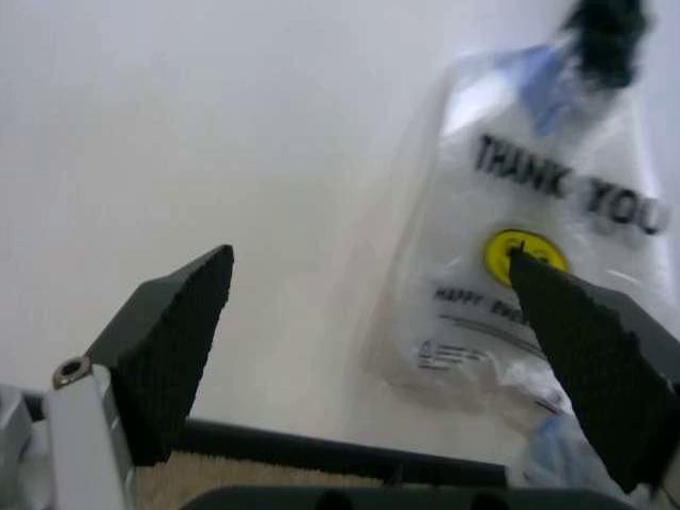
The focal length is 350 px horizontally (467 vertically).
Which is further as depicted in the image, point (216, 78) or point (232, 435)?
point (232, 435)

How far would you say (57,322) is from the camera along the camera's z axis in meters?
0.438

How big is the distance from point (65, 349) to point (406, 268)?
1.475ft

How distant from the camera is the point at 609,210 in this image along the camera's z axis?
0.409 metres

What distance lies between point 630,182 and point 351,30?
344 millimetres

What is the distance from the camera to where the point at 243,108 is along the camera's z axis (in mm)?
381

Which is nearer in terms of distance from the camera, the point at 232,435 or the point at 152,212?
the point at 152,212

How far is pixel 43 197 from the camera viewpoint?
385 mm

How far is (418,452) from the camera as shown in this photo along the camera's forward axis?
0.612 meters

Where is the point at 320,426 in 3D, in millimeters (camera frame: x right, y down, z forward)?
(-31, 206, 557)

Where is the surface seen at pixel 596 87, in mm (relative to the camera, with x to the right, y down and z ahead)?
(286, -141, 387)

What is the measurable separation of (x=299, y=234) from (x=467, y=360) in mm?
265

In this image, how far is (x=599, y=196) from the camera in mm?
412

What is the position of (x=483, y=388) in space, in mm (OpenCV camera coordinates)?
(205, 142, 493)

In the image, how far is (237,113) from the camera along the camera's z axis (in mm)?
382

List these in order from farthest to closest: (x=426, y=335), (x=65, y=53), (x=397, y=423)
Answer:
(x=397, y=423), (x=426, y=335), (x=65, y=53)

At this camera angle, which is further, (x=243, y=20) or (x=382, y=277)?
(x=382, y=277)

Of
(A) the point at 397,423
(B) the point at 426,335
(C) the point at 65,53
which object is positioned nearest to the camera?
(C) the point at 65,53

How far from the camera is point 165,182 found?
1.302 feet

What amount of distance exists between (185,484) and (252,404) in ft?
0.422

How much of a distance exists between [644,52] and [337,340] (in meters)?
0.468

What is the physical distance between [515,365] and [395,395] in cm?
18.1

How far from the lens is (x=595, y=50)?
373 millimetres
